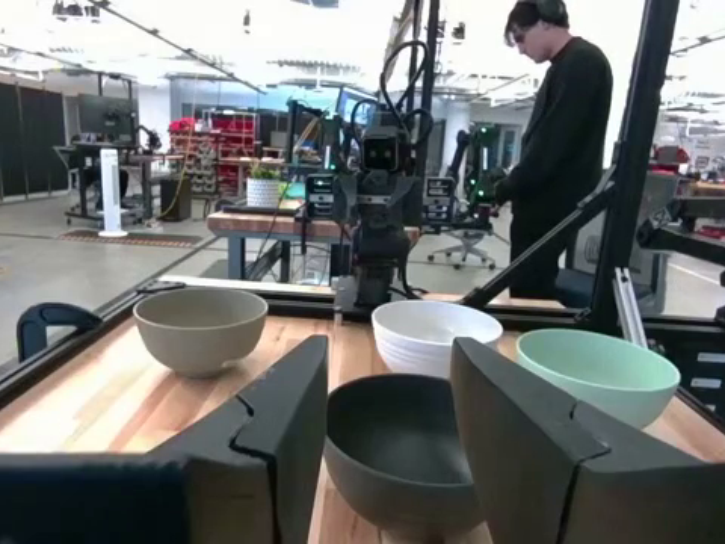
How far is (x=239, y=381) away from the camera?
1.803ft

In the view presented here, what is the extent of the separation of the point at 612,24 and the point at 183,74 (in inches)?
153.31

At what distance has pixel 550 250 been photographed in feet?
2.471

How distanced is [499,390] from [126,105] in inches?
221.34

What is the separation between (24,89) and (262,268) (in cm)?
436.3

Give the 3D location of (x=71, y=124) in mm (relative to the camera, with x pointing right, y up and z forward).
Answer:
(-3194, 1618, 5290)

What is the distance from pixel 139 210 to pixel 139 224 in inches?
5.94

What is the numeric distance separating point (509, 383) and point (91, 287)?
3788mm

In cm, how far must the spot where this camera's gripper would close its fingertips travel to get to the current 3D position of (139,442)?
39.9

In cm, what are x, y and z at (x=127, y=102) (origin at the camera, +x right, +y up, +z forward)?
(-237.0, 171.4, 488.0)

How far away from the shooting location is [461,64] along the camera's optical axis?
4472mm

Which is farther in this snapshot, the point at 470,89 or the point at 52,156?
the point at 52,156

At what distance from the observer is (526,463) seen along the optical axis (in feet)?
0.237

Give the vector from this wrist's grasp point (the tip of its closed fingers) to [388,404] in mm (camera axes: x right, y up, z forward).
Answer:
(14, -91, 301)

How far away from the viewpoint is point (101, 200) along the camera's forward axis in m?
5.189

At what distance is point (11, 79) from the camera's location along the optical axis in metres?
4.717

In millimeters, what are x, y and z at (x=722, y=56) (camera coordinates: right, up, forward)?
(3138, 1874, 4288)

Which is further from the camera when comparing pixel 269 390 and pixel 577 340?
pixel 577 340

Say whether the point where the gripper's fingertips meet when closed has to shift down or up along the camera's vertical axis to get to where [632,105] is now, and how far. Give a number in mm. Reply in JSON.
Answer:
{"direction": "up", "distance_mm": 260}

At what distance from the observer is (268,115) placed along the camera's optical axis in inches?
191.60

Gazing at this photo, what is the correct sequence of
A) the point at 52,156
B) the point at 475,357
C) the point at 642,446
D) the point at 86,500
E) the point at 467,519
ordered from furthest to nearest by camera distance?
the point at 52,156 → the point at 467,519 → the point at 475,357 → the point at 642,446 → the point at 86,500

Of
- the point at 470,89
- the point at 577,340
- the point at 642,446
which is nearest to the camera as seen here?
the point at 642,446

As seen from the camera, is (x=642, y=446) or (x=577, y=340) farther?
(x=577, y=340)

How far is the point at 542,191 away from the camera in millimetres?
1578

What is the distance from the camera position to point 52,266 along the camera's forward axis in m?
3.783

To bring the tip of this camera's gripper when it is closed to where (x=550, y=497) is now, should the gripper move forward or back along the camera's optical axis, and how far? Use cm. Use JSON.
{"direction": "back", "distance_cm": 4.4}

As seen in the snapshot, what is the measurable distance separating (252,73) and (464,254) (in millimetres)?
2776
